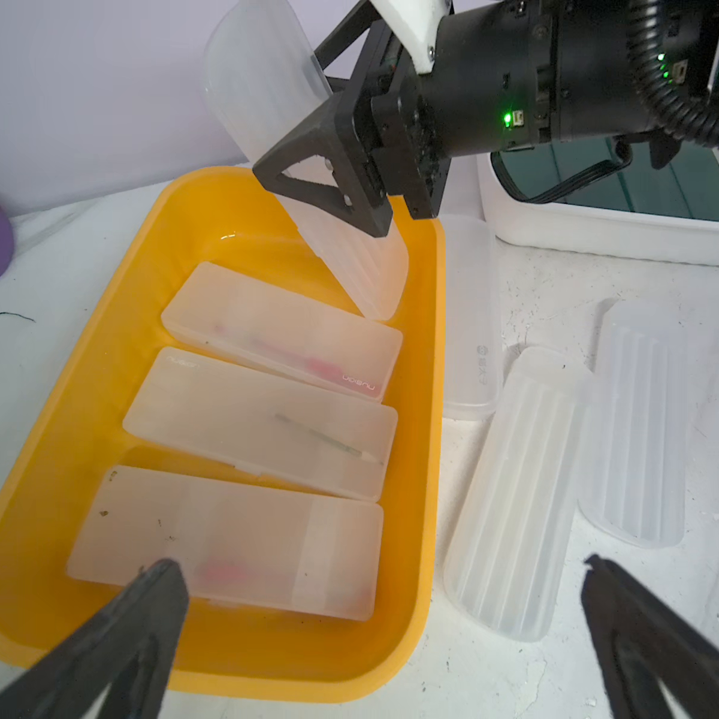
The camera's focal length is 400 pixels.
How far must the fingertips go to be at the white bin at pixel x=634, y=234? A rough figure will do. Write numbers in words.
seventeen inches
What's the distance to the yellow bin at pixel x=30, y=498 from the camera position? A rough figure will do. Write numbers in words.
nine inches
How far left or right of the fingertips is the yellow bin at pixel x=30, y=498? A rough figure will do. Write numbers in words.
eight inches left
